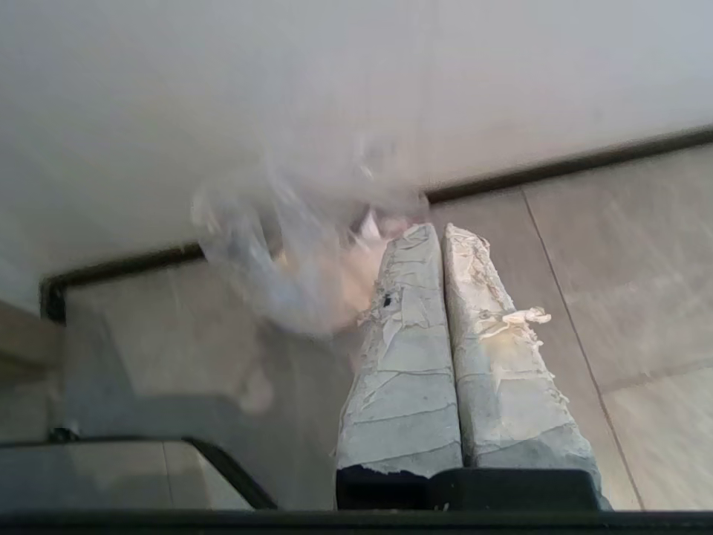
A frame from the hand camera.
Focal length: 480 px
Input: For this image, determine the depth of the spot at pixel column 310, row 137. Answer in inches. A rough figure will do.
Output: 25 inches
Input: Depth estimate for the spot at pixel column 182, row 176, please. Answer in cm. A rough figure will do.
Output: 66 centimetres
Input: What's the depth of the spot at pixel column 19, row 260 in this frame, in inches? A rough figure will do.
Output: 30 inches
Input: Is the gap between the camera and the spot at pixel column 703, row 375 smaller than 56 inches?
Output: Yes
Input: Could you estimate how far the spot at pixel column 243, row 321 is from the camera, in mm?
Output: 790 millimetres
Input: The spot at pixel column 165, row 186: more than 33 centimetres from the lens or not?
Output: Yes
